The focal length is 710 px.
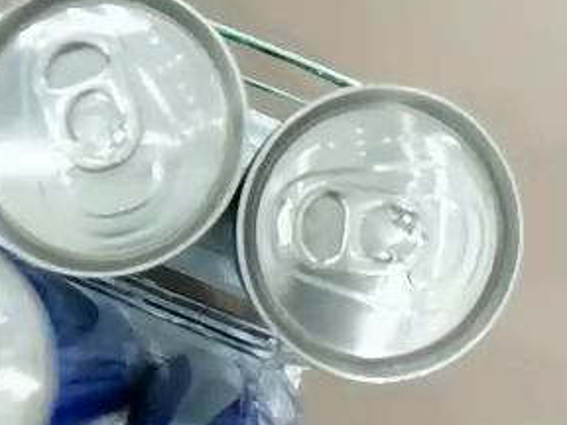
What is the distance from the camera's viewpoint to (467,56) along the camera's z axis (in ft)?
0.89

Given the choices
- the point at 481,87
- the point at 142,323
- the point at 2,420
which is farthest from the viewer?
the point at 481,87

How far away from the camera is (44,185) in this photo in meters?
0.12

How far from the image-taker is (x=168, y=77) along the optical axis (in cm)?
12.0

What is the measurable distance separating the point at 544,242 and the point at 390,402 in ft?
0.29

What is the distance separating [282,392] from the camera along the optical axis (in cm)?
25.3

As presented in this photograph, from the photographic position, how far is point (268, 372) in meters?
0.25

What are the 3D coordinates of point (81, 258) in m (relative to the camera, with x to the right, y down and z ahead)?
(-0.035, 0.008, 0.118)

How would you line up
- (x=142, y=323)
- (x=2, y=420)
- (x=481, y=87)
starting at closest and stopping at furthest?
(x=2, y=420) → (x=142, y=323) → (x=481, y=87)

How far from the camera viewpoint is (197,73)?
0.397 feet

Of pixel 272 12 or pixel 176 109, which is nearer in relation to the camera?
pixel 176 109

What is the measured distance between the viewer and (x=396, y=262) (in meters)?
0.12

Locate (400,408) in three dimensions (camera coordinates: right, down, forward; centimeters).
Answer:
(4.8, 7.6, 27.2)

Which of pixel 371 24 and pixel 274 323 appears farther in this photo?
pixel 371 24

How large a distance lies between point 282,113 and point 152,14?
0.14 m

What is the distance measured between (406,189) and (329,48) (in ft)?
0.50

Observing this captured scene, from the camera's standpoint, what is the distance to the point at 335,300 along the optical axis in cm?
12.3

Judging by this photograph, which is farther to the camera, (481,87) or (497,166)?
(481,87)

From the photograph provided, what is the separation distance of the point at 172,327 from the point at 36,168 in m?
0.14

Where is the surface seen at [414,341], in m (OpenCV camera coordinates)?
(0.024, 0.023, 0.126)

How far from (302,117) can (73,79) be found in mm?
40

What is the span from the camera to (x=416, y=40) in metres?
0.27
